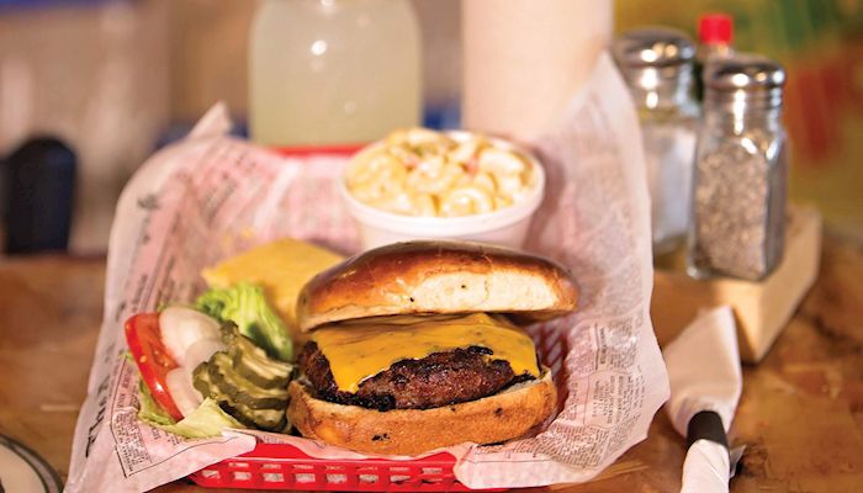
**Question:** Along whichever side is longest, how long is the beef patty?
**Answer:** 3.5 inches

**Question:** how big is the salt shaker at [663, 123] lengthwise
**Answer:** 4.4 inches

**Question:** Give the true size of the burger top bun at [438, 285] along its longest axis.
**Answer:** 4.5 inches

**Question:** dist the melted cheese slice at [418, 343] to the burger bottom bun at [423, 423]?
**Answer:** 1.4 inches

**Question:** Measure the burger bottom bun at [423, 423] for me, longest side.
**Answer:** 4.1 inches

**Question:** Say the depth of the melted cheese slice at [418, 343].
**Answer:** 28.9 inches

